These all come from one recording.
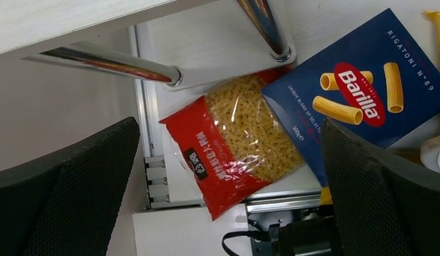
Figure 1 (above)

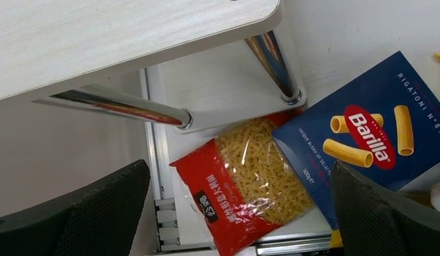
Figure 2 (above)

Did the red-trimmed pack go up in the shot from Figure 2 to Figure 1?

yes

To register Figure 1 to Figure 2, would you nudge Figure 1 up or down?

down

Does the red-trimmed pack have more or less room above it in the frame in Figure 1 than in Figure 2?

less

